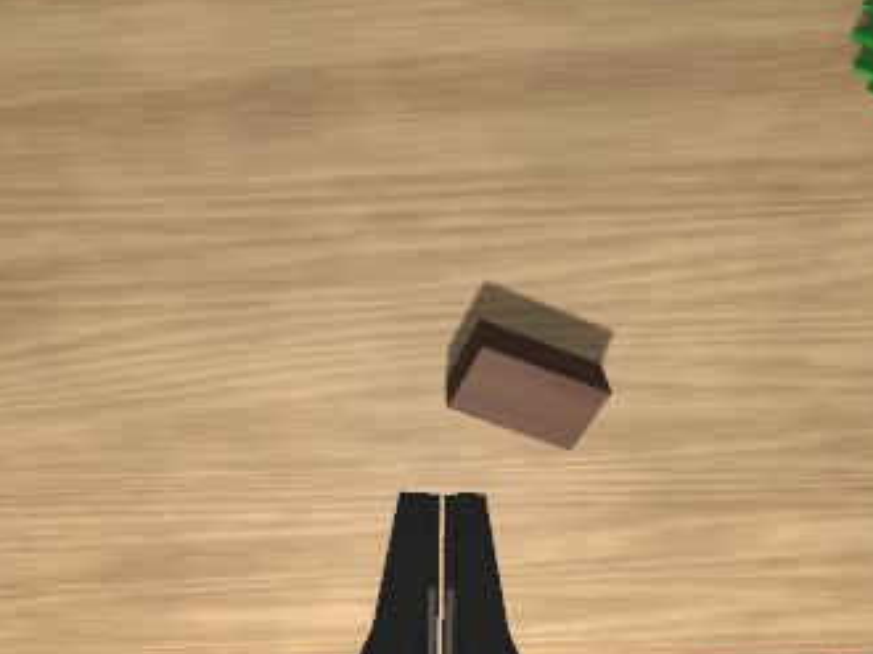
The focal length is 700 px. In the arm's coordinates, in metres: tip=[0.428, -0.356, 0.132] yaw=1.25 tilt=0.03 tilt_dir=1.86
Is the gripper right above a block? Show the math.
Block: pixel (527, 385)
Going straight down, the gripper lands at: (437, 180)
Gap right in the picture ≈ 0.036 m
Gap up in the picture ≈ -0.078 m
Picture right, in the arm's axes = (cos(yaw), sin(yaw)) = (cos(1.25), sin(1.25)) = (0.315, 0.949)
Picture up, in the arm's axes = (-sin(yaw), cos(yaw)) = (-0.949, 0.315)
Move = gap right * picture right + gap up * picture up = 0.036 * (0.315, 0.949) + (-0.078) * (-0.949, 0.315) = (0.085, 0.010) m
Target = tip + move = (0.428, -0.356) + (0.085, 0.010) = (0.513, -0.346) m
Distance to move = sqrt(0.085^2 + 0.010^2) = 0.086 m
Lined up (within 0.02 m)? 0.086 >= 0.02, so no
